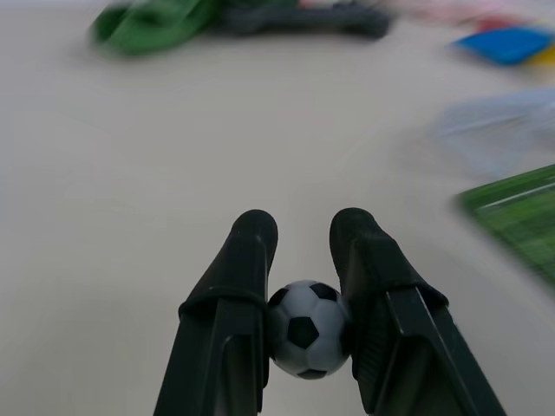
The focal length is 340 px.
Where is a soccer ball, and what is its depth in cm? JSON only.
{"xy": [307, 328], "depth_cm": 6.9}
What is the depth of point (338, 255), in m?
0.088
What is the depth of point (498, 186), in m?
0.207
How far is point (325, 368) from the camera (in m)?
0.069
